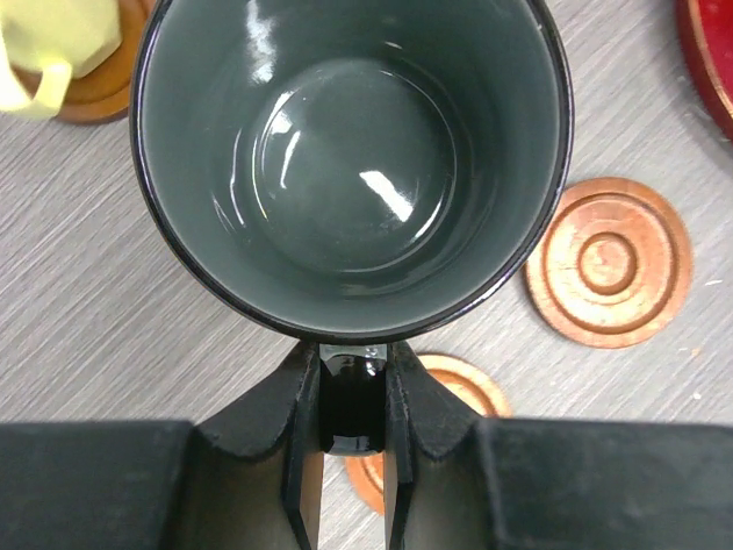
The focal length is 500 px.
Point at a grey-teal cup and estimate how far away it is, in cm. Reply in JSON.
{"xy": [351, 125], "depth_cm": 13.8}
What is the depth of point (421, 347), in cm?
32.3
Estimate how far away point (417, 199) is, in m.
0.139
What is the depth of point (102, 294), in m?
0.313
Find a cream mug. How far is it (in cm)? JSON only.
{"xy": [54, 37], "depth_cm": 24.4}
